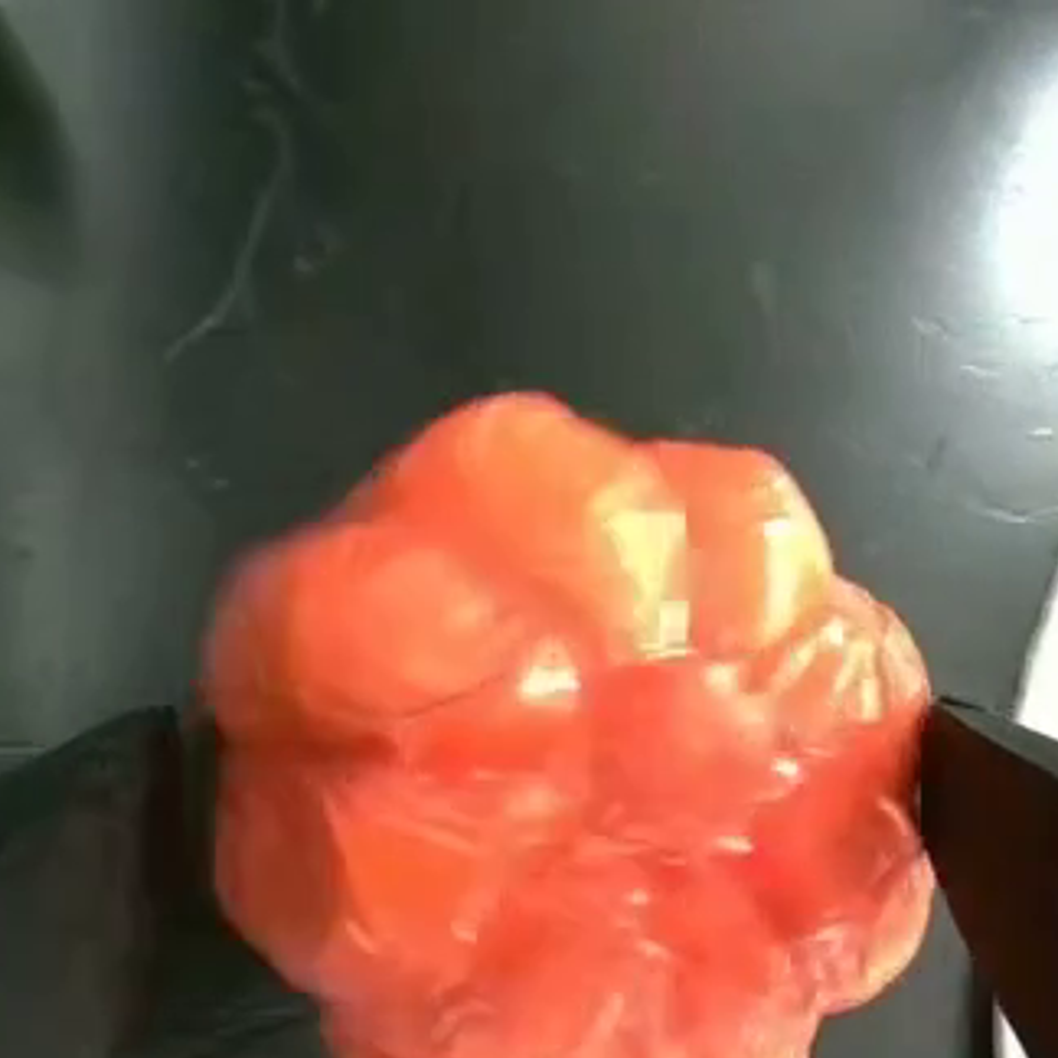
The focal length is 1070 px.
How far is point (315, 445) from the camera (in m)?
0.156
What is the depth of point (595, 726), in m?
0.101
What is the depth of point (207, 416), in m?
0.152
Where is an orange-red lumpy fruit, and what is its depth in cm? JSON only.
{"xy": [560, 769], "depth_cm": 10.1}
